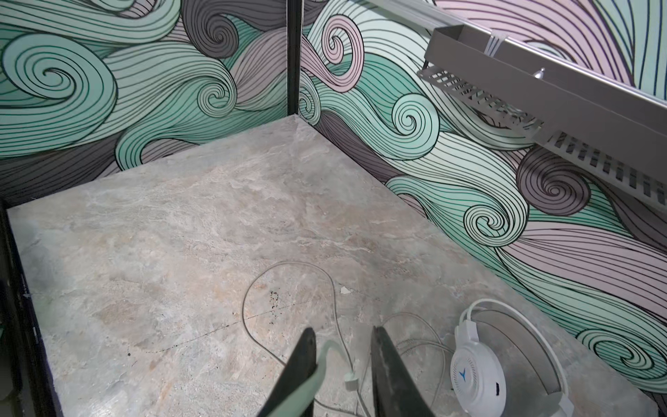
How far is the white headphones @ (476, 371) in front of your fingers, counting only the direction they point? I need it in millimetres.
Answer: ~148 millimetres.
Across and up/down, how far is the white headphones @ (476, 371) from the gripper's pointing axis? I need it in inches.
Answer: Right: 8.0 inches; down: 11.1 inches.
